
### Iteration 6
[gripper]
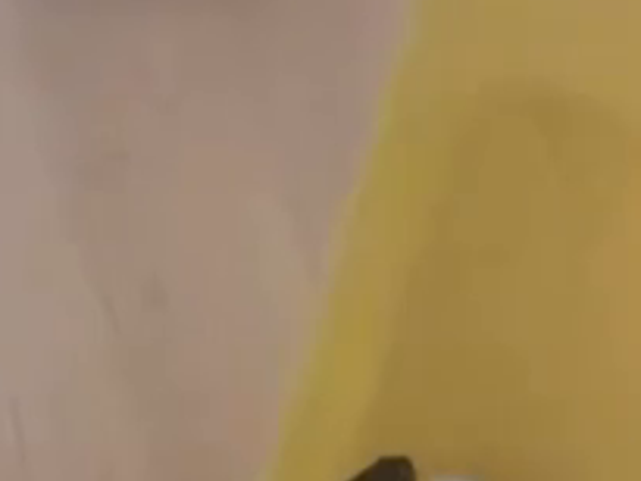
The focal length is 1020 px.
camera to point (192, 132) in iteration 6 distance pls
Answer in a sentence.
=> The depth is 255 millimeters.
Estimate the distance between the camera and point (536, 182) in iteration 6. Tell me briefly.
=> Roughly 242 millimeters from the viewpoint.

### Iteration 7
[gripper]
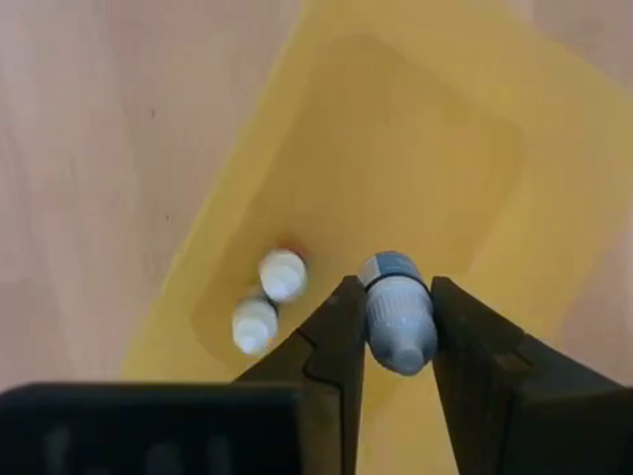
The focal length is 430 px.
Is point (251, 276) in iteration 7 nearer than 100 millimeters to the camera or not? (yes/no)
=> No.

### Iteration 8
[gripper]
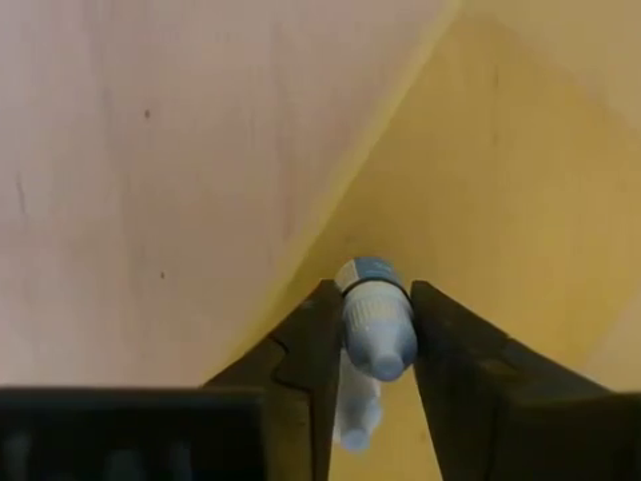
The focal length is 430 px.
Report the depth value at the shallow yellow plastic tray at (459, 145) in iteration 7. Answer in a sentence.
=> It's 192 millimeters away.

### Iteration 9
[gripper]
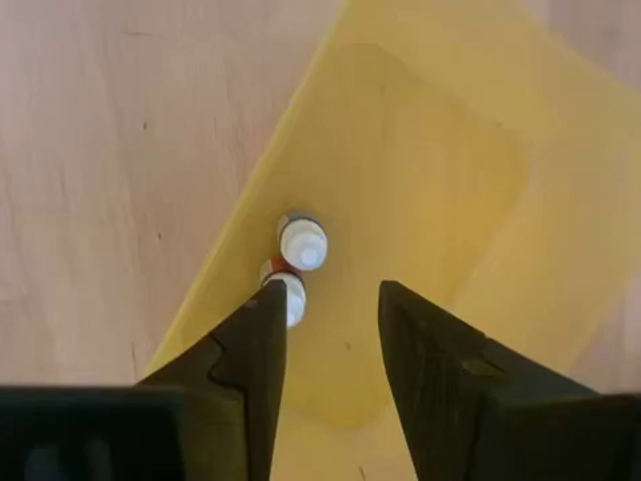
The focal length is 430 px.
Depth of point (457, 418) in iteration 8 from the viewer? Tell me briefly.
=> Looks like 73 millimeters.
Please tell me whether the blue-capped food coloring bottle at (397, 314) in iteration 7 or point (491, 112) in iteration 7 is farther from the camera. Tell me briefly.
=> Farther: point (491, 112) in iteration 7

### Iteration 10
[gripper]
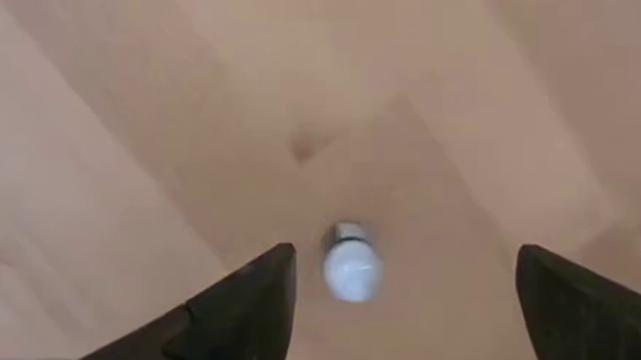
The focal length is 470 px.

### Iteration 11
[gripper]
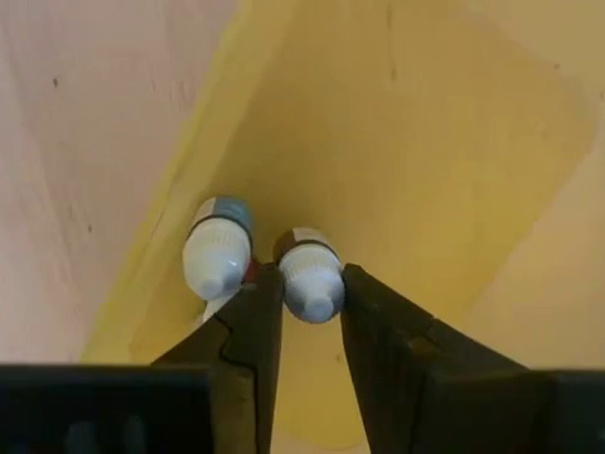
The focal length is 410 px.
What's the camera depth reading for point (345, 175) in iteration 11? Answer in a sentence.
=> It's roughly 134 millimeters from the lens.
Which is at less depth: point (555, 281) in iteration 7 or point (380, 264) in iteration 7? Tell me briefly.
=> point (380, 264) in iteration 7
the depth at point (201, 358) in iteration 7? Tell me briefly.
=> Close to 208 millimeters.
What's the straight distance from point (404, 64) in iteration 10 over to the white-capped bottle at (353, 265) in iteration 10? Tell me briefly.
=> Straight line: 78 millimeters.
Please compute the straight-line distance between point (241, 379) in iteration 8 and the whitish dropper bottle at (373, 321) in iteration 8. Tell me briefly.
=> About 38 millimeters apart.
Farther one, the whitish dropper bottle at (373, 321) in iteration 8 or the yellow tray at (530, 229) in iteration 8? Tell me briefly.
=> The yellow tray.
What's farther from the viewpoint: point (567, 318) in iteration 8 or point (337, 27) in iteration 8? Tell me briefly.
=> Point (567, 318) in iteration 8, I'd say.
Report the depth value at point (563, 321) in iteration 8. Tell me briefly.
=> Around 142 millimeters.
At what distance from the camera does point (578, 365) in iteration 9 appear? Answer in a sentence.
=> Point (578, 365) in iteration 9 sits about 230 millimeters away.
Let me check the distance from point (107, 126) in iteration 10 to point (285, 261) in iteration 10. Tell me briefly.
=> 111 millimeters
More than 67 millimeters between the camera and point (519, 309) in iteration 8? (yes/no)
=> Yes.
